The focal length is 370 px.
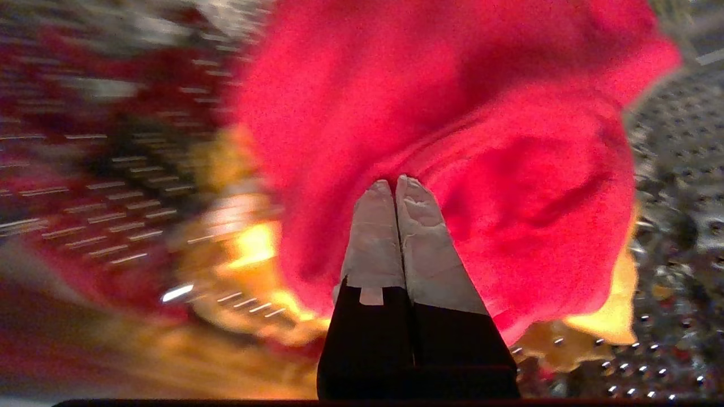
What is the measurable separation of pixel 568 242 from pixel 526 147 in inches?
1.49

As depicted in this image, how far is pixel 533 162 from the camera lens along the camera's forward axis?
0.135 meters

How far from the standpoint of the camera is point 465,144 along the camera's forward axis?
13.3 cm

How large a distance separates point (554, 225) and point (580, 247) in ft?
0.038

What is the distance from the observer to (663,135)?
30.6 cm

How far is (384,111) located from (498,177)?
50 mm

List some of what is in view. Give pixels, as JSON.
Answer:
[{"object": "red cloth", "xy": [480, 141]}]

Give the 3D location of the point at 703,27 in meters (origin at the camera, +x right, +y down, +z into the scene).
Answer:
(0.287, -0.151, 0.309)

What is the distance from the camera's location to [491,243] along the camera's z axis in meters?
0.136

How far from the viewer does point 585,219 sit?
132 millimetres

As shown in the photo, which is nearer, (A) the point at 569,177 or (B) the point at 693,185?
(A) the point at 569,177

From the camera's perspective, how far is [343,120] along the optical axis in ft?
0.479

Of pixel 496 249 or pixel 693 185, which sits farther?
pixel 693 185

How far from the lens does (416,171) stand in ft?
0.440

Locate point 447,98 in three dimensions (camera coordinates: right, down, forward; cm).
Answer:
(3.2, -4.2, 14.2)

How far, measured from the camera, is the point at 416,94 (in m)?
0.143

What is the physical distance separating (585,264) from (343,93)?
0.112 meters
